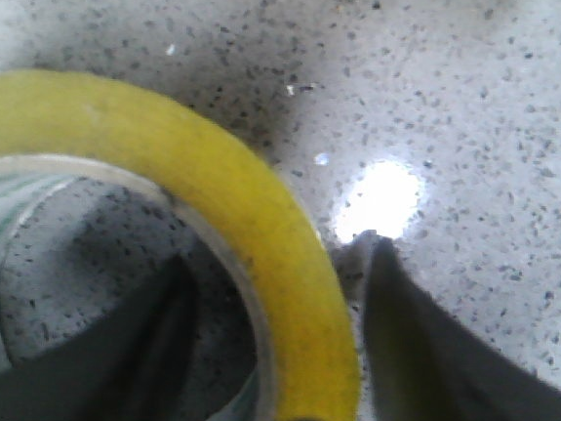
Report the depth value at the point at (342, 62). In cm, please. about 12.9 centimetres
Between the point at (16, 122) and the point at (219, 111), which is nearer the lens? the point at (16, 122)
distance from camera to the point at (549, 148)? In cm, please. about 13.0 centimetres
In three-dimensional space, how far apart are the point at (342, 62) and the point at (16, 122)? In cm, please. about 8.2 centimetres
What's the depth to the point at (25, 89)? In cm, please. about 8.4 centimetres
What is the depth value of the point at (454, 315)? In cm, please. about 13.5 centimetres
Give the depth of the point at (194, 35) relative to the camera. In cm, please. about 13.0 centimetres
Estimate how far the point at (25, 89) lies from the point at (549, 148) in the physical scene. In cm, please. about 12.7 centimetres
